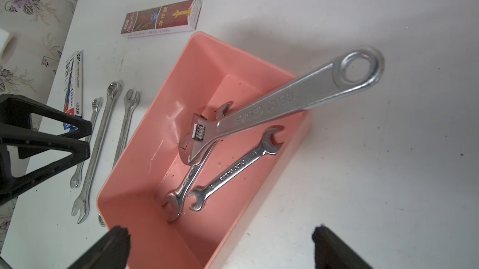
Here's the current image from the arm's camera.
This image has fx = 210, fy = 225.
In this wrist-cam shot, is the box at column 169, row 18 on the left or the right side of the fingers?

Left

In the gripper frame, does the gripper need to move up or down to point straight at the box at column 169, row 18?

Up

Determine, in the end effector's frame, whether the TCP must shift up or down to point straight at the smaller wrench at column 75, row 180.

Down

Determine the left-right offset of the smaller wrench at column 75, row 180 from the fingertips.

Left: 11.0 inches

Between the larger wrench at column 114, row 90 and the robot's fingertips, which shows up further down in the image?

The robot's fingertips

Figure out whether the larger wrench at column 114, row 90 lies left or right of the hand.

Left

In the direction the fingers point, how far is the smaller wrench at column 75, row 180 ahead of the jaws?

10.0 inches

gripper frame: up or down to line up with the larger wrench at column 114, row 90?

Down

